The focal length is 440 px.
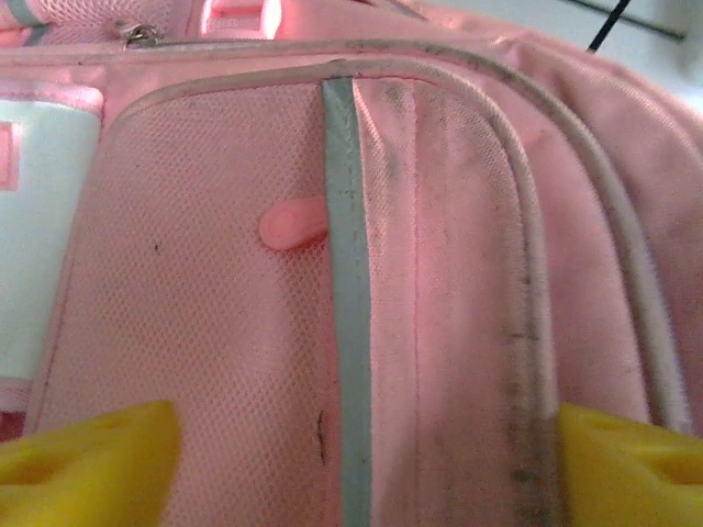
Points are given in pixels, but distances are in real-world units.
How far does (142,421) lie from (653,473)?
0.278ft

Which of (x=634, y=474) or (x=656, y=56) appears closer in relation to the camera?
(x=634, y=474)

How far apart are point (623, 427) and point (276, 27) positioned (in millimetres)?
179

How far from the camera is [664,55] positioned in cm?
18.7

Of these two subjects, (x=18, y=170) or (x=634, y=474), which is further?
(x=18, y=170)

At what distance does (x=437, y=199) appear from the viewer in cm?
11.4

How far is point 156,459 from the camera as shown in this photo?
0.08 meters

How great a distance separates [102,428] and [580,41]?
232mm

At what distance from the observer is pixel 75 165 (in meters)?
0.16

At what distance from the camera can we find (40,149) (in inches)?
6.47

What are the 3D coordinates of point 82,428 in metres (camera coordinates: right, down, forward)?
(-0.047, 0.029, 0.076)

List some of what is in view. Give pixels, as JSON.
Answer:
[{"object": "bag", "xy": [439, 275]}]

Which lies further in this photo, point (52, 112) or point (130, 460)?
point (52, 112)

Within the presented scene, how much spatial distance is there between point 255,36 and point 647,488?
0.19 meters

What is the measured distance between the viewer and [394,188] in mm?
115

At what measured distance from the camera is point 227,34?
0.587ft

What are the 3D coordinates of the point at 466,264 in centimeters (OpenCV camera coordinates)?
(2.9, 0.0, 10.9)

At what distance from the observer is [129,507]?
7.4cm
